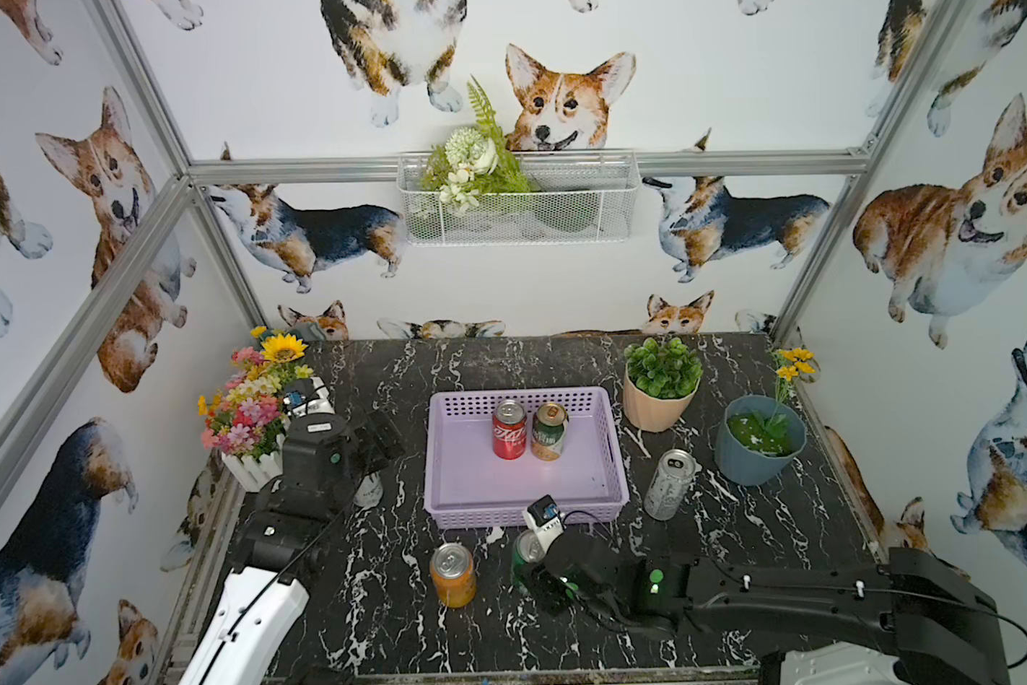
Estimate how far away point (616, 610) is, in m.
0.592
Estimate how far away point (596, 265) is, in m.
1.134
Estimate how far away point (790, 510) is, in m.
0.966
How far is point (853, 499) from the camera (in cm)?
103.5
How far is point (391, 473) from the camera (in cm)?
102.3
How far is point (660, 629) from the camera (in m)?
0.568
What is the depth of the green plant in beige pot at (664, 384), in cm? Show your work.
Actual span ≈ 18.2 cm
Opposite edges: (662, 338), (667, 431)
Span in pixels = √((667 − 662)² + (431 − 338)²) = 93 px
Focal length ≈ 540 px
Depth = focal length × actual span / span in pixels = 540 × 18.2 / 93 = 105.7 cm
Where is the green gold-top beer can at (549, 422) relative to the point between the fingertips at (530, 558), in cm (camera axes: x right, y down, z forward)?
4.1, -19.3, 14.8
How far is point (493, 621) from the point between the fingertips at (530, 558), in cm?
13.0
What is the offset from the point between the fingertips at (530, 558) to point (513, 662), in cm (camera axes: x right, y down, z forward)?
-2.6, 15.7, 0.2
